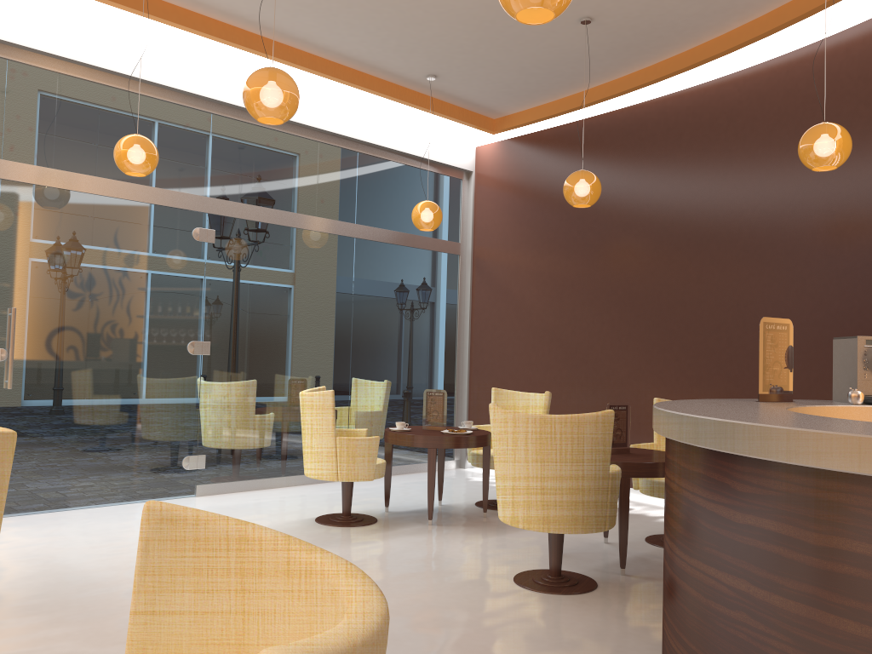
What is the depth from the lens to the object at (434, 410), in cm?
622.7
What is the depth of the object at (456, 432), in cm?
599.5
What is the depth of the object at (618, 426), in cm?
497.0
